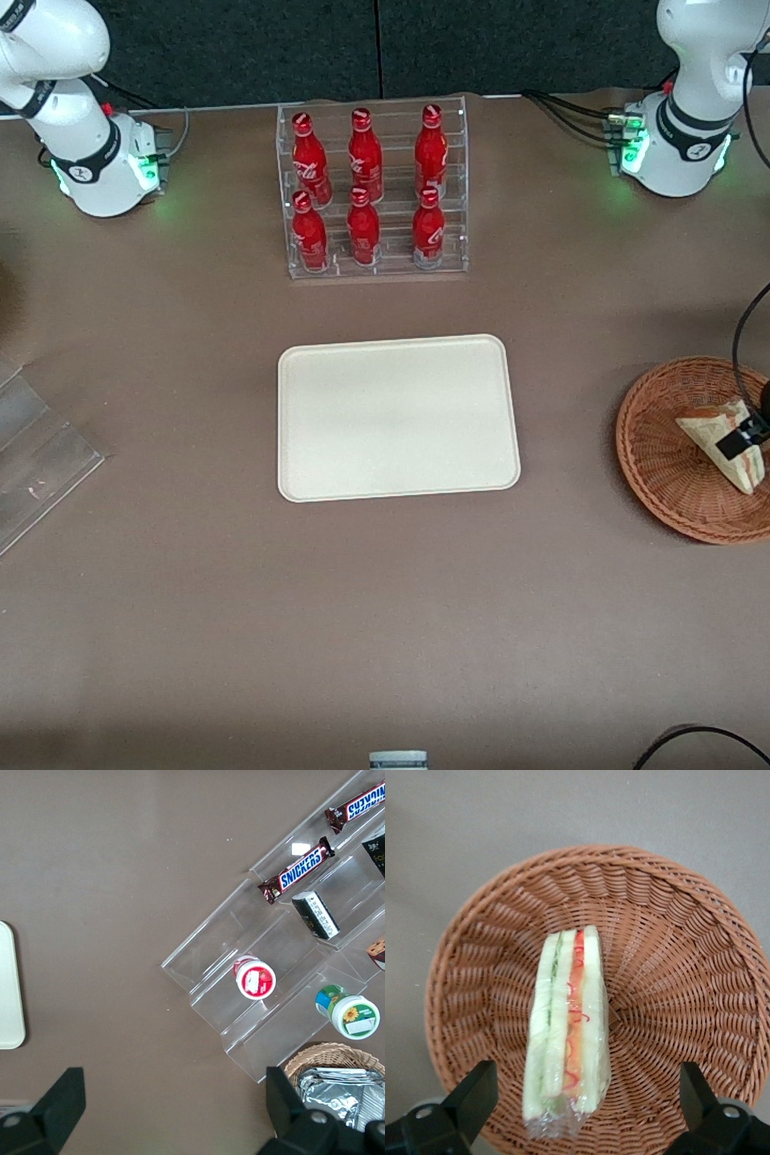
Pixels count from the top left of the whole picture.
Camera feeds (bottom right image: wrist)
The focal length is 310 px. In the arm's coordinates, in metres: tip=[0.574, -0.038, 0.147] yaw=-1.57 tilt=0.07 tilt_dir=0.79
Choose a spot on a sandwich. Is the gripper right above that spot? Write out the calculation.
Sandwich: pixel (568, 1026)
Where the gripper would land: (599, 1033)
Gap right in the picture ~ -0.022 m
Gap up in the picture ~ 0.005 m
Picture right, in the arm's axes = (cos(yaw), sin(yaw)) = (cos(-1.57), sin(-1.57)) = (0.001, -1.000)
Picture up, in the arm's axes = (-sin(yaw), cos(yaw)) = (1.000, 0.001)
Move = gap right * picture right + gap up * picture up = -0.022 * (0.001, -1.000) + 0.005 * (1.000, 0.001) = (0.005, 0.022) m
New position = tip + move = (0.574, -0.038) + (0.005, 0.022) = (0.579, -0.016) m
Distance to move = sqrt(0.005**2 + 0.022**2) = 0.023 m
Lined up (within 0.02 m)? 0.023 >= 0.02, so no
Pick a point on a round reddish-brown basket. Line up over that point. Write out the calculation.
Round reddish-brown basket: pixel (692, 971)
Where the gripper would land: (599, 1033)
Gap right in the picture ~ 0.078 m
Gap up in the picture ~ 0.033 m
Picture right, in the arm's axes = (cos(yaw), sin(yaw)) = (cos(-1.57), sin(-1.57)) = (0.001, -1.000)
Picture up, in the arm's axes = (-sin(yaw), cos(yaw)) = (1.000, 0.001)
Move = gap right * picture right + gap up * picture up = 0.078 * (0.001, -1.000) + 0.033 * (1.000, 0.001) = (0.033, -0.078) m
New position = tip + move = (0.574, -0.038) + (0.033, -0.078) = (0.607, -0.116) m
Distance to move = sqrt(0.033**2 + (-0.078)**2) = 0.085 m
Lined up before moving (within 0.02 m)? 0.085 >= 0.02, so no
